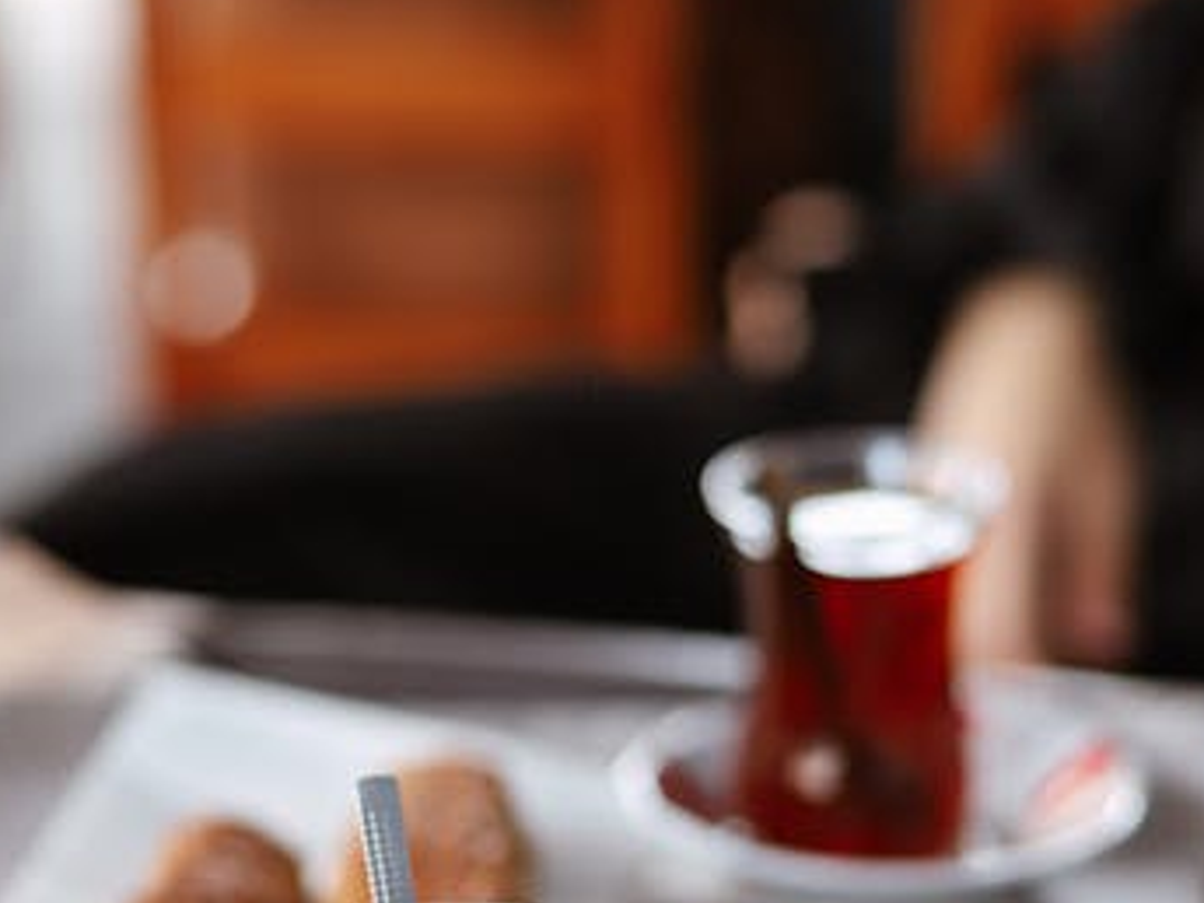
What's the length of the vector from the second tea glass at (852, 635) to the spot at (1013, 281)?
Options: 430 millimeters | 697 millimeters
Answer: 430 millimeters
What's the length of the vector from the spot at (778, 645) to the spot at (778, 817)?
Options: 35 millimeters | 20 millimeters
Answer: 35 millimeters
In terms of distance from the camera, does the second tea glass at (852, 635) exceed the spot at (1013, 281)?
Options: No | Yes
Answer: No
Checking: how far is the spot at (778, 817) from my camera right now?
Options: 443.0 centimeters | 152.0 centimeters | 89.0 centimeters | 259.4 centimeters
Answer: 89.0 centimeters
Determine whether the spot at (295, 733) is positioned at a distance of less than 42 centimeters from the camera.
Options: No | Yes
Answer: No
